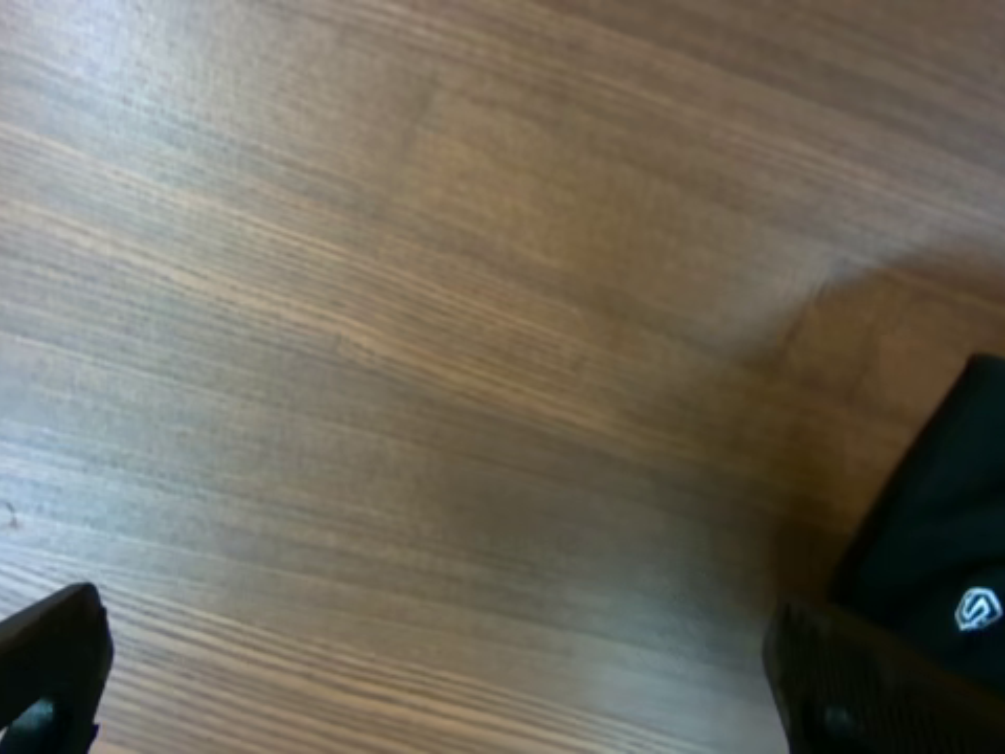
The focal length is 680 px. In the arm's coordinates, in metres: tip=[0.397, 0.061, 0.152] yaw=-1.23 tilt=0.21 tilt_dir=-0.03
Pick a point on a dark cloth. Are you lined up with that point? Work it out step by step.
Dark cloth: at (989, 520)
Where the gripper would land: (409, 356)
Offset right in the image ≈ 0.220 m
Offset up in the image ≈ -0.059 m
Image right, in the arm's axes = (cos(yaw), sin(yaw)) = (cos(-1.23), sin(-1.23)) = (0.334, -0.942)
Image up, in the arm's axes = (-sin(yaw), cos(yaw)) = (0.942, 0.334)
Move = offset right × image right + offset up × image up = 0.220 × (0.334, -0.942) + (-0.059) × (0.942, 0.334) = (0.018, -0.227) m
New position = tip + move = (0.397, 0.061) + (0.018, -0.227) = (0.415, -0.166) m
Distance to move = √(0.018² + (-0.227)²) = 0.228 m
Lined up (within 0.02 m)? 0.228 ≥ 0.02, so no
